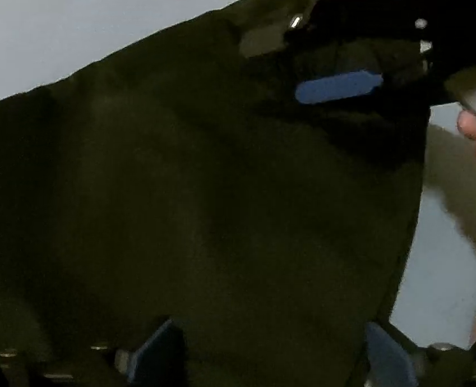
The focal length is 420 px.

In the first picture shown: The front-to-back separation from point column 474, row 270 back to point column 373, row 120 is 5 cm.
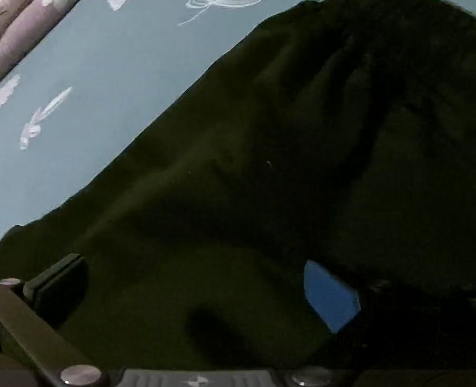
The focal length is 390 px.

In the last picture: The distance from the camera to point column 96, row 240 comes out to 20 cm.
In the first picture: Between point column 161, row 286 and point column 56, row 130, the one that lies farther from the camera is point column 56, row 130.
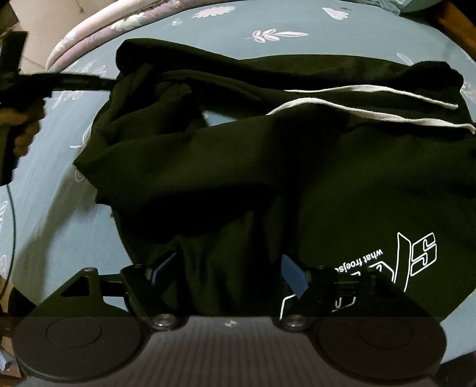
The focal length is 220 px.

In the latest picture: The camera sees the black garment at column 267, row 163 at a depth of 16 cm.
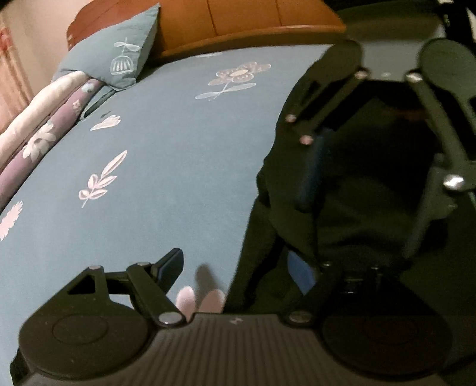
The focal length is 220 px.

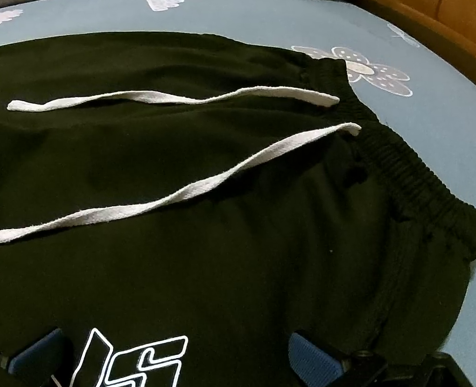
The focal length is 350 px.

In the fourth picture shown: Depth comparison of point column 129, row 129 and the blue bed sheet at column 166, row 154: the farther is point column 129, row 129.
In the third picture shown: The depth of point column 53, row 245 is 23 cm.
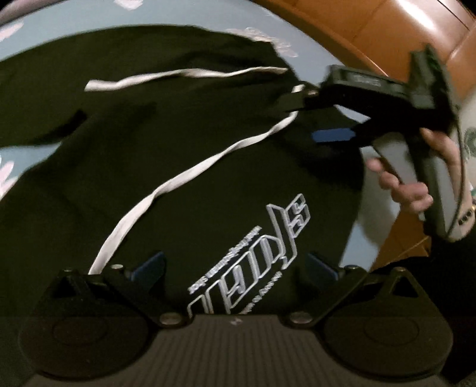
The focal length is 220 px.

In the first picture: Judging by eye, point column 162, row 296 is 17 cm from the camera.
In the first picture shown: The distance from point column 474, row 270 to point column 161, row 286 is 18 cm.
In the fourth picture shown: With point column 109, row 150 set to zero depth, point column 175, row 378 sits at -35 cm.
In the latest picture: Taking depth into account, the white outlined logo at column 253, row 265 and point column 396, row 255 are 62 cm apart.
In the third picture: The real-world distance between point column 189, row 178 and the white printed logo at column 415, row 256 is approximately 18 cm.
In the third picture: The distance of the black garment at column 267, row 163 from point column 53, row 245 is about 30 cm.
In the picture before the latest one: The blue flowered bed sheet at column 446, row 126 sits 34 cm from the camera.
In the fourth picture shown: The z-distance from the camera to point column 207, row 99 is 42 cm.
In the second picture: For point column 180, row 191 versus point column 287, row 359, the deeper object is point column 180, row 191.
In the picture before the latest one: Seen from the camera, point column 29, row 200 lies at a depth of 17 cm.
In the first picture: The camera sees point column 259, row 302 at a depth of 17 cm.
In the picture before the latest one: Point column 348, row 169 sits 22 cm from the camera.
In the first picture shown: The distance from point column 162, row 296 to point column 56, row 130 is 11 cm.
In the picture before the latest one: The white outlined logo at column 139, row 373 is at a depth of 12 cm.
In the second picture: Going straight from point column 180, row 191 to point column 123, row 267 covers 5 cm.
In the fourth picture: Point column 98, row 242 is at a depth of 23 cm.
